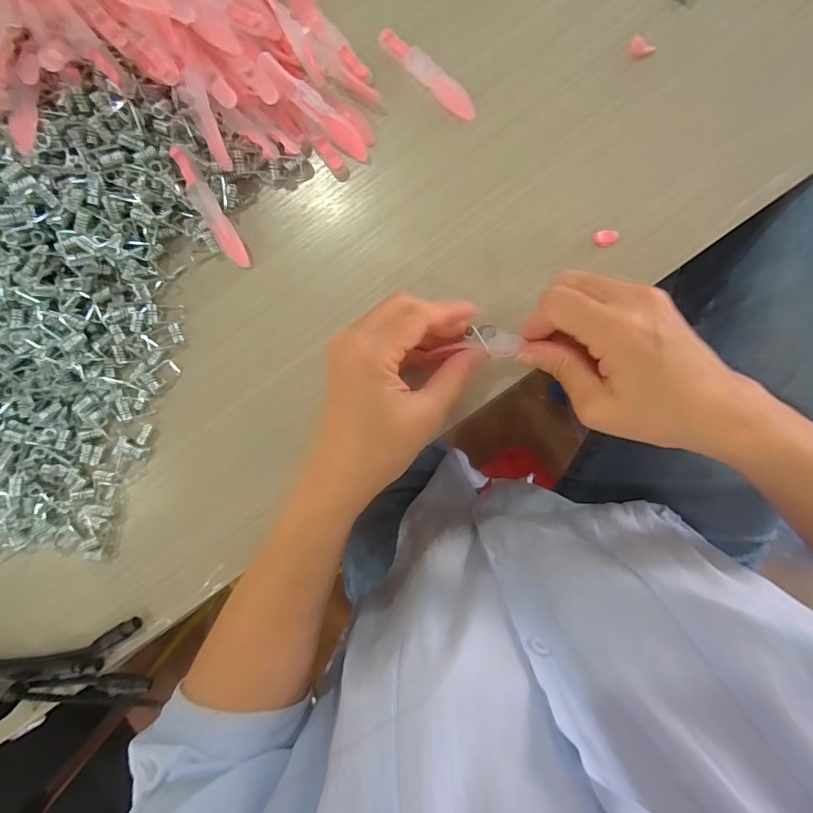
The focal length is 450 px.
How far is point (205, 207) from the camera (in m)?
0.285
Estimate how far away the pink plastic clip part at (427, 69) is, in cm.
28.9
